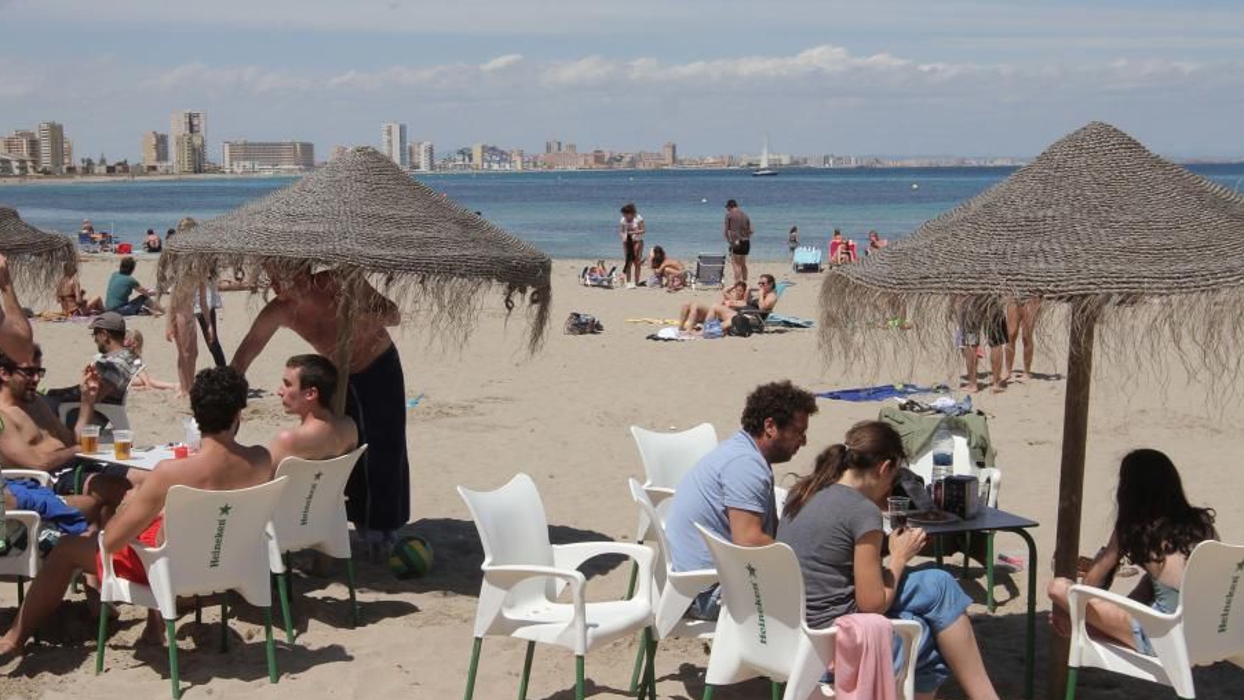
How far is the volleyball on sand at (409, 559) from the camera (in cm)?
661.7
